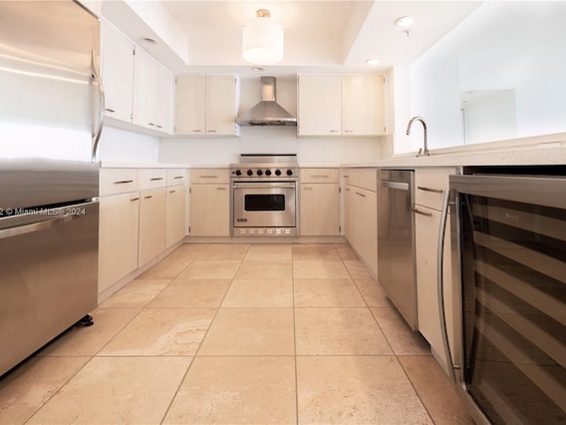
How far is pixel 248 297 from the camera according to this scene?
198cm

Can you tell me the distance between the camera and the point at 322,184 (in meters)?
3.66

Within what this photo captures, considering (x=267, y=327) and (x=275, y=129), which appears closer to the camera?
(x=267, y=327)

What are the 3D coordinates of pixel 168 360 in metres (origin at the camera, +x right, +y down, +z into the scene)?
(-0.52, 0.68, 1.28)

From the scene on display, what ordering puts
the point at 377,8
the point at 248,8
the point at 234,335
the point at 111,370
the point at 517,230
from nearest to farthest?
the point at 517,230 → the point at 111,370 → the point at 234,335 → the point at 377,8 → the point at 248,8

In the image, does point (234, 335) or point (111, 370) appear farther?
point (234, 335)

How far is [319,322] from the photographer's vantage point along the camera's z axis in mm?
1633

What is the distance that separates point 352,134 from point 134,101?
2.62 meters

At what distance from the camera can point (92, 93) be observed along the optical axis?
150 cm

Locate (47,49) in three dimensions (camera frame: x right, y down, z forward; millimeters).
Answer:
(-1043, -720, 1222)

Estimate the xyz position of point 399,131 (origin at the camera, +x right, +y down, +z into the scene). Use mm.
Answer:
(1421, -996, 3487)

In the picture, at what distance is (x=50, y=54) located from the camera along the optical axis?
1239mm

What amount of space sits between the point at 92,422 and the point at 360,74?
13.5 ft

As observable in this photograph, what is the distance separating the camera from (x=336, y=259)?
116 inches

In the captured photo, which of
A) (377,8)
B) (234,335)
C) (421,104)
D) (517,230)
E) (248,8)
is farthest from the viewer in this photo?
(421,104)

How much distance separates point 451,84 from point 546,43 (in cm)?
87

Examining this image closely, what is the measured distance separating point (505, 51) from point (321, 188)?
249 cm

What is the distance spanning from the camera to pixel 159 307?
1.82 metres

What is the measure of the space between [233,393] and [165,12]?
3.47 meters

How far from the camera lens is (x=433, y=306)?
1229 millimetres

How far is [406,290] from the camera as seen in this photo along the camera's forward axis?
5.00 ft

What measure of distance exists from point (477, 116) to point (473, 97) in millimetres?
241

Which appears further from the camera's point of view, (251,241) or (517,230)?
(251,241)
